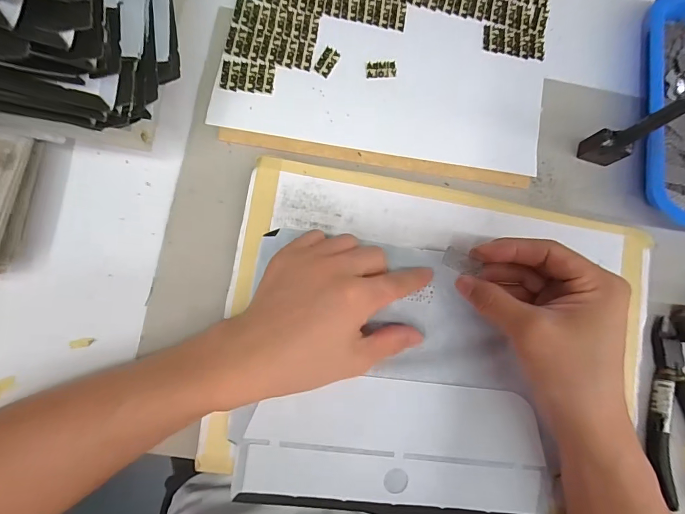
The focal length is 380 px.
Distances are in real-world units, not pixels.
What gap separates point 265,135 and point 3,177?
185 mm

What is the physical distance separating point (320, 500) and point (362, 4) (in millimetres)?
414

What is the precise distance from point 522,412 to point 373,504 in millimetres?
132

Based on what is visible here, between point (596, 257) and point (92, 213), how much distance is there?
41.5cm

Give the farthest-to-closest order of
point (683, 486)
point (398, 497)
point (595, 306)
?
point (683, 486), point (398, 497), point (595, 306)

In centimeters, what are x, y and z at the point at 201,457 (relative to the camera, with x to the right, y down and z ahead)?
(-10.2, 14.5, 27.2)

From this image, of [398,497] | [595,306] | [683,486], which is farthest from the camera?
[683,486]

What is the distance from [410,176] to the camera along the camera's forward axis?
32.6 cm

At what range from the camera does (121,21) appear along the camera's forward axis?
22.7 cm

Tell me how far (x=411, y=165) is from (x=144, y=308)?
9.75 inches

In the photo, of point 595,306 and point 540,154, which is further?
point 540,154

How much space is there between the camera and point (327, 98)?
1.073 feet

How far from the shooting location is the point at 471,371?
0.968 feet

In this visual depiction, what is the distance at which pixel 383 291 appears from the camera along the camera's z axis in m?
0.251

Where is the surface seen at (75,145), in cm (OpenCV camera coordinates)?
(-21.3, -8.9, 30.0)

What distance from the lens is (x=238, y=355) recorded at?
23.1 centimetres

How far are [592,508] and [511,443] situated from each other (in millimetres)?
58

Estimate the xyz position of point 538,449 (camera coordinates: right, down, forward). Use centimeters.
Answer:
(14.9, 14.7, 28.8)

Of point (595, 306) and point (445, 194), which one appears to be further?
point (445, 194)

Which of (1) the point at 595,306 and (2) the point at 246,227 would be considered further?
(2) the point at 246,227

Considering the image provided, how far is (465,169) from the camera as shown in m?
0.330

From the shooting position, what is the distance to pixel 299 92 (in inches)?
12.78

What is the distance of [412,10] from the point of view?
1.127 ft
